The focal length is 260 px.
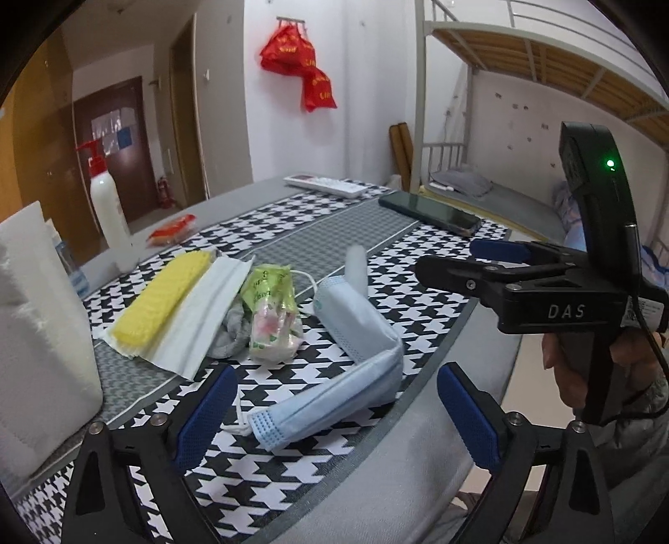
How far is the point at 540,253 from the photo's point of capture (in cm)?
15.9

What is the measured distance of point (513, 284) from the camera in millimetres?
86

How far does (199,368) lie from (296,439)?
0.331 feet

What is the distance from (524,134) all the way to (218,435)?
7.832ft

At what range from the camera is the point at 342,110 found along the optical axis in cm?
147.7

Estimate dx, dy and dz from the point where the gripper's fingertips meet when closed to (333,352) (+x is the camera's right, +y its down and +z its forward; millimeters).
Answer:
(-2, 10, 54)

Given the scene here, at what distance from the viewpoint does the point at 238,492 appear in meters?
0.103

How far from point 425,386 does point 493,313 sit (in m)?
0.111

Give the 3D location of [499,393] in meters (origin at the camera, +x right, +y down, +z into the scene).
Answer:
(0.118, 0.074, 0.149)

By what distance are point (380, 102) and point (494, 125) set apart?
96.8 cm

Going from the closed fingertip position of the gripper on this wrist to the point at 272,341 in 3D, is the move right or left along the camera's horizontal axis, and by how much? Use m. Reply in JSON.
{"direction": "left", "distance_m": 0.042}

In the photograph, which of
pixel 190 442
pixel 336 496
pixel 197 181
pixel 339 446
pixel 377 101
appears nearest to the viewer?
pixel 190 442

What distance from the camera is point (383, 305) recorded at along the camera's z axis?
222 millimetres

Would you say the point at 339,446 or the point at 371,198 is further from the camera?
the point at 371,198

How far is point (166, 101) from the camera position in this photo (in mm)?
1761

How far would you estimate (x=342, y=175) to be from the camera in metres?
1.790

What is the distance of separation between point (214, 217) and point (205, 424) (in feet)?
1.330

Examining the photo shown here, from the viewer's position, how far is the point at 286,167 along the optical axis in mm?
1413

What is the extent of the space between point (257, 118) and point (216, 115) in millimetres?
434

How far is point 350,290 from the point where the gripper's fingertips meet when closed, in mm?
61

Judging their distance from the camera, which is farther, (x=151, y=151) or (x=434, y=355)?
(x=151, y=151)

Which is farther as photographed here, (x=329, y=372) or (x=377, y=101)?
(x=377, y=101)

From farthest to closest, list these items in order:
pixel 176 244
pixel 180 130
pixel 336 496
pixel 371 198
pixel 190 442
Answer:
1. pixel 180 130
2. pixel 371 198
3. pixel 176 244
4. pixel 336 496
5. pixel 190 442

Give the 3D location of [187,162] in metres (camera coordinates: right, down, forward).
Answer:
(-1.546, -1.334, 2.109)

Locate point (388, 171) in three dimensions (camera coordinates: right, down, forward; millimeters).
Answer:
(476, -1109, 2169)

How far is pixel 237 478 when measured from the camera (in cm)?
11.0

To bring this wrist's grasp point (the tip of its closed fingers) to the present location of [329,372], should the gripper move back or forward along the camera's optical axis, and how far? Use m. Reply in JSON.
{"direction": "forward", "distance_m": 0.041}
